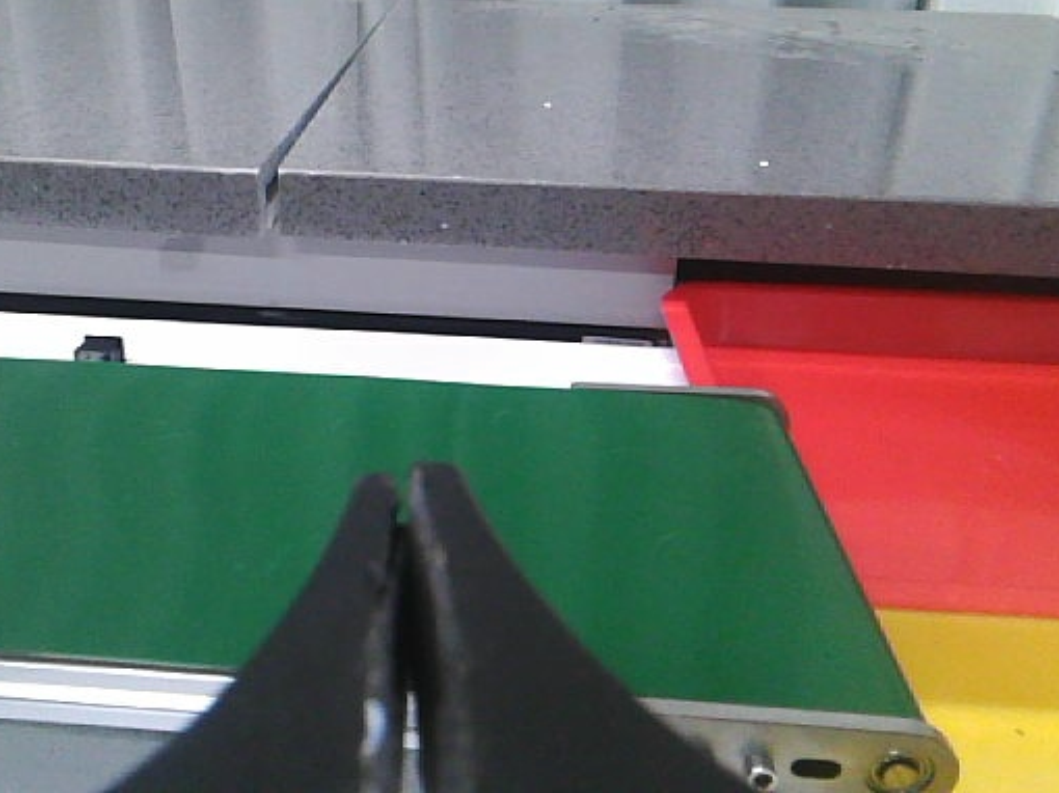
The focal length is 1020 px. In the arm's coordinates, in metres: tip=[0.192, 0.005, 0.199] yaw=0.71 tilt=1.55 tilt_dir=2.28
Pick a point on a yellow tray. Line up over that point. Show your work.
Yellow tray: at (1006, 692)
Spot straight below the gripper: below the image
Offset right in the image ≈ 0.193 m
Offset up in the image ≈ 0.165 m
Image right, in the arm's axes = (cos(yaw), sin(yaw)) = (cos(0.71), sin(0.71)) = (0.758, 0.652)
Image up, in the arm's axes = (-sin(yaw), cos(yaw)) = (-0.652, 0.758)
Move = offset right * image right + offset up * image up = 0.193 * (0.758, 0.652) + 0.165 * (-0.652, 0.758) = (0.039, 0.251) m
New position = tip + move = (0.192, 0.005) + (0.039, 0.251) = (0.231, 0.256) m
Length of the move = sqrt(0.039^2 + 0.251^2) = 0.254 m
Lined up before the move (within 0.02 m)? 0.254 >= 0.02, so no
